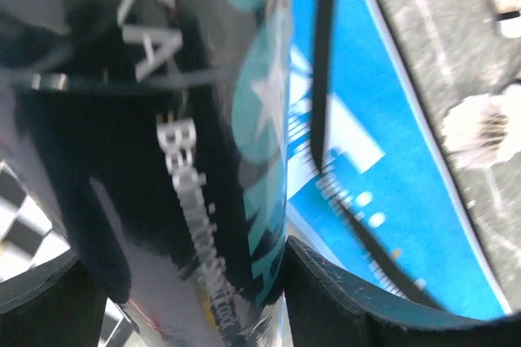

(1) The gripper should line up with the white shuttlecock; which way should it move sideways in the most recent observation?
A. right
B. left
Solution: A
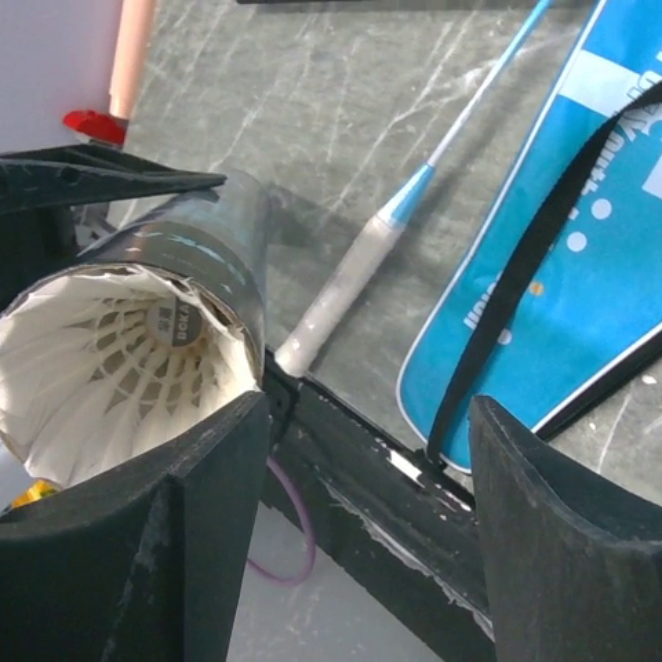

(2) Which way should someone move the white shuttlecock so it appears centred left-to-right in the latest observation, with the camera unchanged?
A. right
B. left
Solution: A
